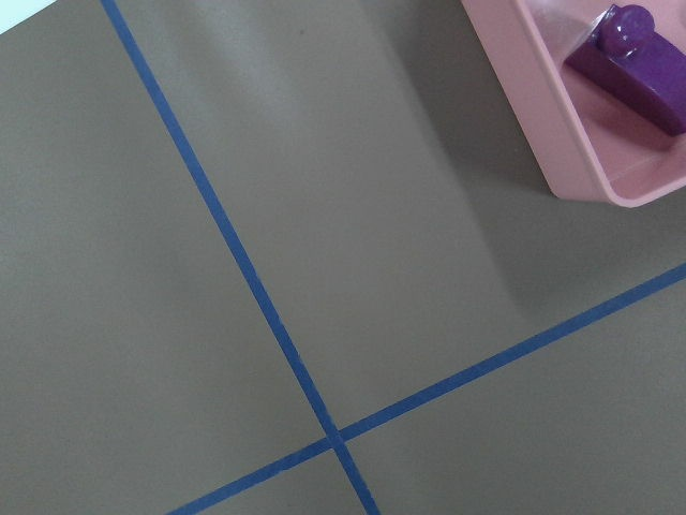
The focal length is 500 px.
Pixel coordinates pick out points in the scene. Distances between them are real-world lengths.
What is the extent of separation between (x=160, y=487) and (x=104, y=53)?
34.6 centimetres

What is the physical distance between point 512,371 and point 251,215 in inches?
9.10

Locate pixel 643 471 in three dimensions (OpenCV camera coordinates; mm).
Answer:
(225, 158, 371)

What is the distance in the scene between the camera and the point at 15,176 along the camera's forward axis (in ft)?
1.297

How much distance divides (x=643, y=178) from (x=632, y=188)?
2.7cm

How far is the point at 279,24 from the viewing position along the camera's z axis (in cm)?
37.5

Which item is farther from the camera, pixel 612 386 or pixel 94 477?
pixel 94 477

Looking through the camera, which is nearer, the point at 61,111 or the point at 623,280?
the point at 623,280

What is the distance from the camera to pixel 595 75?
346mm

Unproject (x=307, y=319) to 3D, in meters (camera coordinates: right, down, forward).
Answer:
(-0.028, 0.045, 0.385)

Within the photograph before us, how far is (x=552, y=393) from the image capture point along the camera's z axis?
14.72 inches

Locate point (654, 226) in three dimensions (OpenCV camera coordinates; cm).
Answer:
(22.6, -2.4, 36.2)

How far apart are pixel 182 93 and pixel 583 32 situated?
299mm

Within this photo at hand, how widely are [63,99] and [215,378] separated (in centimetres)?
24.9

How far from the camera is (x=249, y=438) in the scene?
0.393m

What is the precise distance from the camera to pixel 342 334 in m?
0.383

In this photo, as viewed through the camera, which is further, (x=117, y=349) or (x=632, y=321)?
(x=117, y=349)

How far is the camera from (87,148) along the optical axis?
15.35 inches

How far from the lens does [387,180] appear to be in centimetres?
37.5

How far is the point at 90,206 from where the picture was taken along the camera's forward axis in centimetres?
39.2

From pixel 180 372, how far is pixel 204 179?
0.153 m
